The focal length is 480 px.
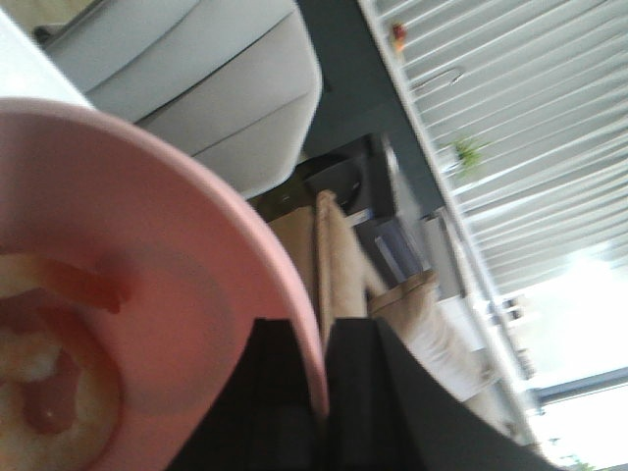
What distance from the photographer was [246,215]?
105 mm

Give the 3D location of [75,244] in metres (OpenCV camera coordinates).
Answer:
(-0.080, 0.007, 0.164)

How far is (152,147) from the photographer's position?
4.28 inches

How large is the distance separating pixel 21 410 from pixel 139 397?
37 millimetres

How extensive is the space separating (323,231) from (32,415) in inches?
56.56

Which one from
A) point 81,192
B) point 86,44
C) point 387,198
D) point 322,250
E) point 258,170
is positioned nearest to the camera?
point 81,192

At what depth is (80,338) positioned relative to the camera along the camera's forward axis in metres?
0.171

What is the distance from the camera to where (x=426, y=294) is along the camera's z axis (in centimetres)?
161.7

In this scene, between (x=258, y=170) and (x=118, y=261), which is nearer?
(x=118, y=261)

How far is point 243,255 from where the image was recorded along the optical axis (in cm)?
13.6

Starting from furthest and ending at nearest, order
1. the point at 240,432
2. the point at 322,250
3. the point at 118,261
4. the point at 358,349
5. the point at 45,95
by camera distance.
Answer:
the point at 322,250, the point at 45,95, the point at 118,261, the point at 358,349, the point at 240,432

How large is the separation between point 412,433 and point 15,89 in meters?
0.545

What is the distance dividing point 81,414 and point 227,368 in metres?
0.055

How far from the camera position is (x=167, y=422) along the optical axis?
0.166 metres

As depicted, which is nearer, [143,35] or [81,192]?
[81,192]

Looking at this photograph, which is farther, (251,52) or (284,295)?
(251,52)

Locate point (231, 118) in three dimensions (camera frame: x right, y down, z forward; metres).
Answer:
(-0.182, -0.242, 1.104)

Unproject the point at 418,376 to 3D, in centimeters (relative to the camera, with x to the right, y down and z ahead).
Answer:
(2.0, 2.8, 8.8)

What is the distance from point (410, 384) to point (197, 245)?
85mm

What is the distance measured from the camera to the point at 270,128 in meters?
1.104

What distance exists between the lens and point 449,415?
7.8 centimetres

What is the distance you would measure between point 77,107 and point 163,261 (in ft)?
0.205

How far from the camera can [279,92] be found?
1.115 m
